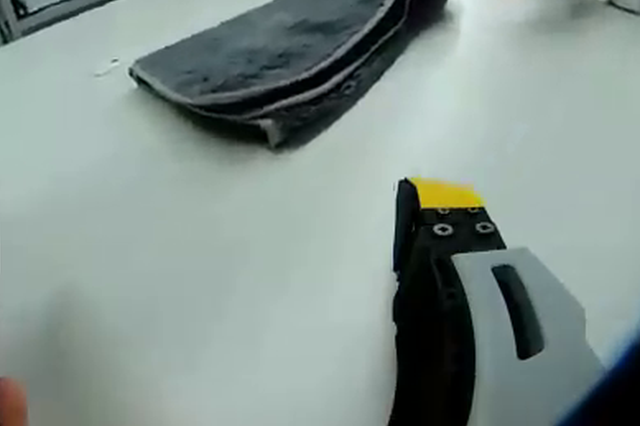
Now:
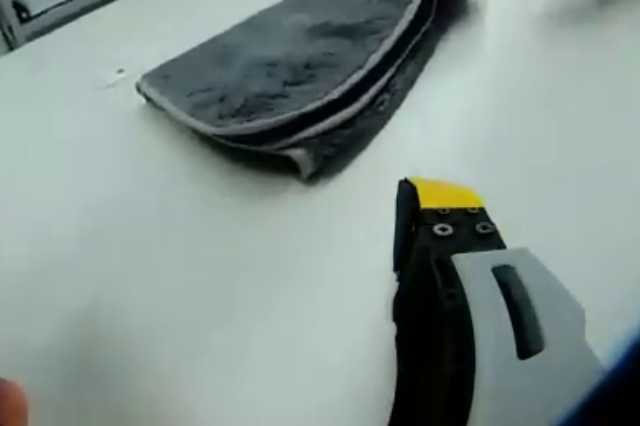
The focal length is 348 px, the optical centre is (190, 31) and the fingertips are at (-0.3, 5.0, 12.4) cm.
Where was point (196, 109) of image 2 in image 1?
[181, 87]
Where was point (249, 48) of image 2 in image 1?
[234, 40]
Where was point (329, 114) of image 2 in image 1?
[298, 92]
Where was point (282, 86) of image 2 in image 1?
[259, 69]
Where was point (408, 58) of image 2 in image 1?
[377, 53]
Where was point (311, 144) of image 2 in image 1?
[280, 116]
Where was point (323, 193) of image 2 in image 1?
[289, 159]
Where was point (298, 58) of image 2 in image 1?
[276, 48]
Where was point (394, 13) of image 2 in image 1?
[366, 13]
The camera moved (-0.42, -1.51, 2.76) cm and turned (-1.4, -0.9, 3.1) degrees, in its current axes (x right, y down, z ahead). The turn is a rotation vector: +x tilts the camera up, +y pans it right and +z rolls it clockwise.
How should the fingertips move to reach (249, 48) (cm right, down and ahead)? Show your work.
Same point in image 1: (234, 40)
Lens distortion: small
With the camera's turn undone = (234, 40) rotated by (1.4, 0.9, -3.1) degrees = (240, 29)
Parallax in y = 29 - 48 = -19 px
Pixels from centre = 29 - 31 = -2 px
Depth = (focal length × move down - pixels from centre × move ahead) / parallax = (348 × (-1.51) - (-2) × 2.76) / (-19) = (-525.48 - (-5.52)) / (-19) = -519.96 / (-19) = 27.4 cm
Right of the camera = (x - centre x) × depth / focal length = (249 - 190) × 27.4 / 348 = 4.6 cm
Down from the camera = (y - centre y) × depth / focal length = (48 - 31) × 27.4 / 348 = 1.3 cm
Offset = (right, down, depth) - fingertips = (4.6, 1.3, 27.4) - (-0.3, 5.0, 12.4) = (4.9, -3.7, 15.0) cm
Would closing now pinch that exact spot? no
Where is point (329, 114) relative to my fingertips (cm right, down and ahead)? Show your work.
Same point in image 1: (298, 92)
Lens distortion: too large to triangulate
Estimated depth ≈ 16.3 cm
Right of the camera ≈ 7.1 cm
Down from the camera ≈ 4.2 cm
Offset = (right, down, depth) - fingertips = (7.1, 4.2, 16.3) - (-0.3, 5.0, 12.4) = (7.4, -0.8, 3.9) cm
Would closing now pinch that exact spot? no
